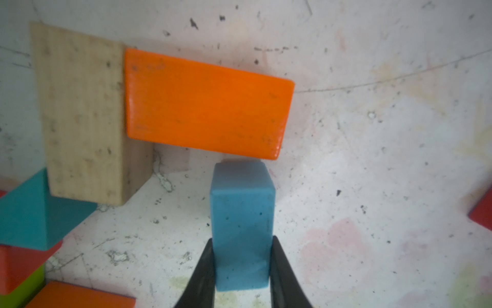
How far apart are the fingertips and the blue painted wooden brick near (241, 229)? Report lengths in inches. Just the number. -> 1.0
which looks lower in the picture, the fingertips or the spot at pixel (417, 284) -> the spot at pixel (417, 284)
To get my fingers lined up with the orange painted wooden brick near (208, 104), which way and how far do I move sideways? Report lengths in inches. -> 0.5 to the left
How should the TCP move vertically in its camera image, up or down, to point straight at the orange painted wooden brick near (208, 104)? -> up
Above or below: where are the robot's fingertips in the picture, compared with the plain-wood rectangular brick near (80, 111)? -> below
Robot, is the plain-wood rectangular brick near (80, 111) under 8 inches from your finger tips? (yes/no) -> yes
